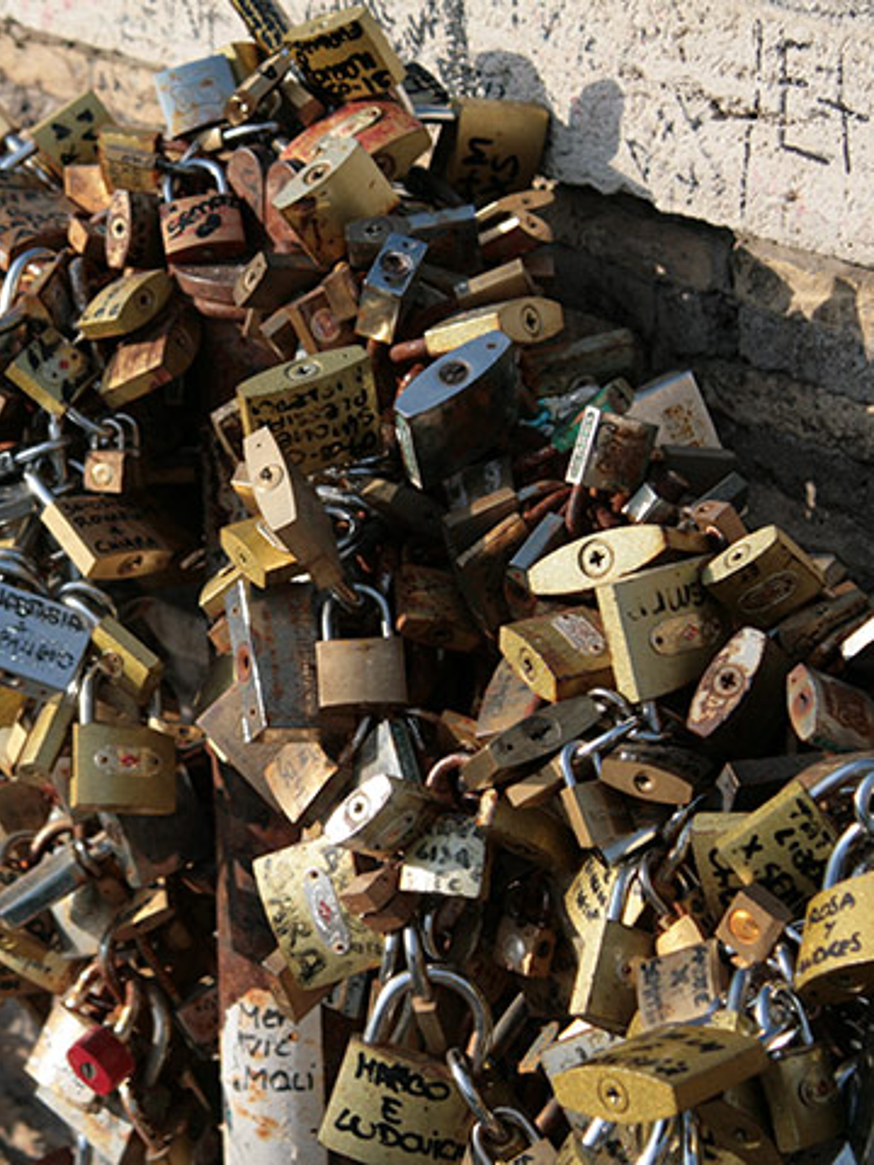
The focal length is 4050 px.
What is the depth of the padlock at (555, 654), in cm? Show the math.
Edge pixels: (504, 661), (604, 632)
Physical size ≈ 3.1 cm
Size in the image = √((604 − 504)² + (661 − 632)²) = 104 px
Distance from the camera = focal length × physical size ÷ size in the image = 4050 × 3.1 ÷ 104 = 120.7 cm
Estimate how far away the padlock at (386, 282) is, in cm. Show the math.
Edge pixels: (407, 235), (367, 341)
Physical size ≈ 3.6 cm
Size in the image = √((407 − 367)² + (341 − 235)²) = 113 px
Distance from the camera = focal length × physical size ÷ size in the image = 4050 × 3.6 ÷ 113 = 129.0 cm
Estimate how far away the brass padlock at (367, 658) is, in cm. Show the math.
Edge pixels: (361, 583), (361, 711)
Physical size ≈ 4.0 cm
Size in the image = 711 − 583 = 128 px
Distance from the camera = focal length × physical size ÷ size in the image = 4050 × 4.0 ÷ 128 = 126.6 cm
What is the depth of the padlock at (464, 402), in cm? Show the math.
Edge pixels: (399, 450), (518, 364)
Physical size ≈ 4.6 cm
Size in the image = √((518 − 399)² + (450 − 364)²) = 147 px
Distance from the camera = focal length × physical size ÷ size in the image = 4050 × 4.6 ÷ 147 = 126.7 cm
